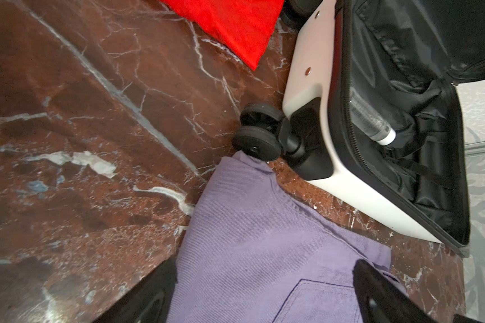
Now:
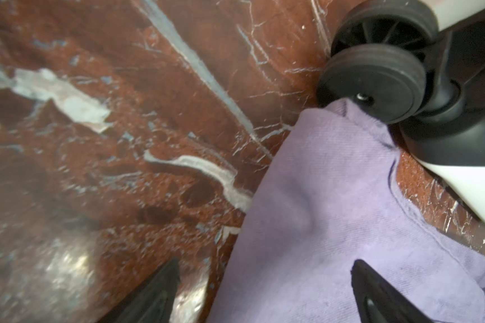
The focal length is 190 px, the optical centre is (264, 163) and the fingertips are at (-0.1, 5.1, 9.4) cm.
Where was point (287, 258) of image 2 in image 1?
[215, 240]
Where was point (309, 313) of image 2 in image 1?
[235, 275]
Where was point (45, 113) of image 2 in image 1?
[85, 171]
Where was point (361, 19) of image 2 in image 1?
[247, 112]
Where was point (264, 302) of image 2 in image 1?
[203, 267]
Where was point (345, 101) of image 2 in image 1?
[240, 152]
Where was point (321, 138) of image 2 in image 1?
[228, 171]
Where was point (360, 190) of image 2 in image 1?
[256, 198]
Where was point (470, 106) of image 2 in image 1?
[307, 148]
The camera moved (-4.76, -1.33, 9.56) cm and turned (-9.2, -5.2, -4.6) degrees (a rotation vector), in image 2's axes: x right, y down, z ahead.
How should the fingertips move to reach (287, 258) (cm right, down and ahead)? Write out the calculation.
Same point in image 1: (215, 240)
Lens distortion: small
With the camera's turn undone = (215, 240) rotated by (9.2, 5.2, 4.6) degrees = (230, 202)
Parallax in x = 230 - 287 = -57 px
Pixels from centre = 230 - 264 = -34 px
Depth = (focal length * move right - pixels from centre * move ahead) / parallax = (190 * (-4.76) - (-34) * 9.56) / (-57) = (-904.4 - (-325.04)) / (-57) = -579.36 / (-57) = 10.2 cm
Right of the camera: about 1.2 cm
Down from the camera: about 4.8 cm
From the fingertips = (right, down, depth) - fingertips = (1.2, 4.8, 10.2) - (-0.1, 5.1, 9.4) = (1.3, -0.3, 0.8) cm
Between the fingers? maybe
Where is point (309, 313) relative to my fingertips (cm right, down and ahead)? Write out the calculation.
Same point in image 1: (235, 275)
Lens distortion: small
With the camera's turn undone = (235, 275) rotated by (9.2, 5.2, 4.6) degrees = (247, 234)
Parallax in y = 234 - 313 = -79 px
Pixels from centre = 234 - 163 = 71 px
Depth = (focal length * move down - pixels from centre * move ahead) / parallax = (190 * (-1.33) - 71 * 9.56) / (-79) = (-252.7 - 678.76) / (-79) = -931.46 / (-79) = 11.8 cm
Right of the camera: about 2.8 cm
Down from the camera: about 8.7 cm
From the fingertips = (right, down, depth) - fingertips = (2.8, 8.7, 11.8) - (-0.1, 5.1, 9.4) = (2.9, 3.6, 2.4) cm
Between the fingers? no
